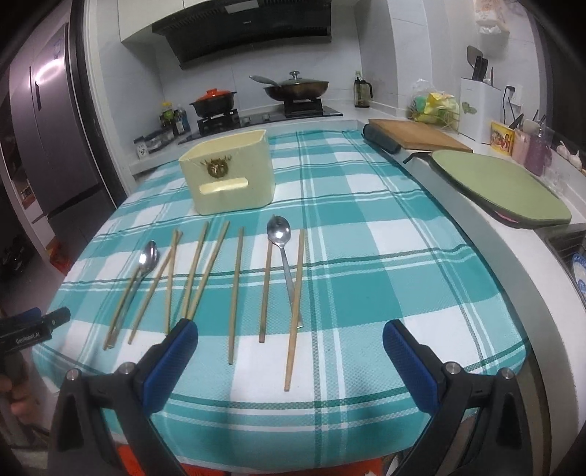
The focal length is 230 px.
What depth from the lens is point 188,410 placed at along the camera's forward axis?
0.161m

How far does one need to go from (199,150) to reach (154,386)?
0.476 meters

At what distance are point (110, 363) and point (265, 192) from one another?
14.95 inches

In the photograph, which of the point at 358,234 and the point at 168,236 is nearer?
the point at 358,234

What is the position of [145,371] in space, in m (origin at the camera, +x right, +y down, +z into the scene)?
(-0.055, 0.045, 0.064)

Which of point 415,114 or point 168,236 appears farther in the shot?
point 415,114

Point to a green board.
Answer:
(502,187)

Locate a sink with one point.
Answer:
(571,249)

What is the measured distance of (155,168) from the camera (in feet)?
2.761

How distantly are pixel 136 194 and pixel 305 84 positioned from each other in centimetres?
81.8

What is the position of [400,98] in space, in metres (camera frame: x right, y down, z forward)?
(0.482, -0.673, 0.716)

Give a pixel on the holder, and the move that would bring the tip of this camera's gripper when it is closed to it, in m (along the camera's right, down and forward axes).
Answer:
(227, 172), offset (-0.108, -0.176, 0.234)

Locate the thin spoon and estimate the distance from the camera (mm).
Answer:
[278,229], 325 mm

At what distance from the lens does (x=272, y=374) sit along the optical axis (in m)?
0.189

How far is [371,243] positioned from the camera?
0.993 feet

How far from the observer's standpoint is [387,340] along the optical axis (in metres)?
0.109

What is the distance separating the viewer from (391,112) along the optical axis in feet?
2.658

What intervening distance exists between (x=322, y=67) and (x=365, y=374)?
1.469 meters

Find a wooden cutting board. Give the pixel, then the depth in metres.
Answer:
(418,137), 0.436 metres

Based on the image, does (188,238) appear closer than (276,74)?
Yes

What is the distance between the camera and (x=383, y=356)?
0.604 feet

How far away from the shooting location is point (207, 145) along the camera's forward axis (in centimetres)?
43.7

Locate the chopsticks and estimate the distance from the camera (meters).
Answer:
(234,293), 0.267 meters
